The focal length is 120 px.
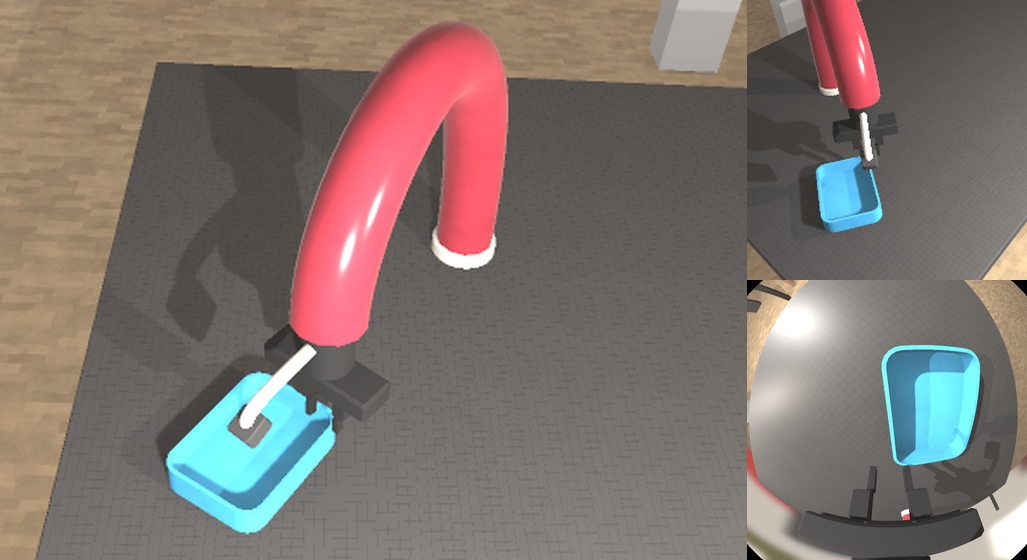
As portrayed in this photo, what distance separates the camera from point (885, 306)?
0.341ft

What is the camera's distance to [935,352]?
131mm

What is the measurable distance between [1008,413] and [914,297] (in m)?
0.311

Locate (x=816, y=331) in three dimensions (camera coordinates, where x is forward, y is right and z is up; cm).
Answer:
(11.6, -10.7, 13.4)

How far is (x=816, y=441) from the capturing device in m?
0.209

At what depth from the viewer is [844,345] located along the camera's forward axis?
0.429 ft

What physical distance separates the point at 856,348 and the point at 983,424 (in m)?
0.271

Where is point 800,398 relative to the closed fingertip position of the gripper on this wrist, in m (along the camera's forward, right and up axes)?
(0.039, -0.158, 0.094)

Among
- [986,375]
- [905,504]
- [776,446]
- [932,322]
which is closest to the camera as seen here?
[932,322]

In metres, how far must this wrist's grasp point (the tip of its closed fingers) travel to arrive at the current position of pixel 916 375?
0.124

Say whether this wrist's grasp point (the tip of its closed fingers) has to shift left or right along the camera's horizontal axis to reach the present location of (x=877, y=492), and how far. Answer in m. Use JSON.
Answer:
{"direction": "left", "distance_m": 0.030}

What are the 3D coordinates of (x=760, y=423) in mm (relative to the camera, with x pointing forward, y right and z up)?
(193, -370, -9)

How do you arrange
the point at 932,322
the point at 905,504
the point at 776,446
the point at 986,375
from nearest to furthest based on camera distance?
the point at 932,322 → the point at 986,375 → the point at 776,446 → the point at 905,504

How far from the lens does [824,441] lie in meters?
0.207

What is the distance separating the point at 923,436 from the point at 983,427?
14.3cm

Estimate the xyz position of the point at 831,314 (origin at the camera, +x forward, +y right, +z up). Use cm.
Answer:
(10.5, -8.1, 15.4)

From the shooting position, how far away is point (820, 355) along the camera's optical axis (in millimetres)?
135

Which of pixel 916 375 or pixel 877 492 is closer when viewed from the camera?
pixel 916 375

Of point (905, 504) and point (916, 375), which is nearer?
point (916, 375)

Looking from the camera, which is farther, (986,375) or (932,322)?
(986,375)

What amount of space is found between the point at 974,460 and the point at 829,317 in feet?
1.393

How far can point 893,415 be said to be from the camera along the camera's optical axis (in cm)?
17.6

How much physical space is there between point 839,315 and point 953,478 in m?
0.441

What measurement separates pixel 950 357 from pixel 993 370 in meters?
0.102

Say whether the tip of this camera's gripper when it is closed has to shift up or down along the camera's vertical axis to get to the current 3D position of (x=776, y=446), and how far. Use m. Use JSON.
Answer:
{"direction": "down", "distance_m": 0.022}

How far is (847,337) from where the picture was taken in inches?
4.96

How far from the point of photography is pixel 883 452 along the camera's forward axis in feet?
0.704
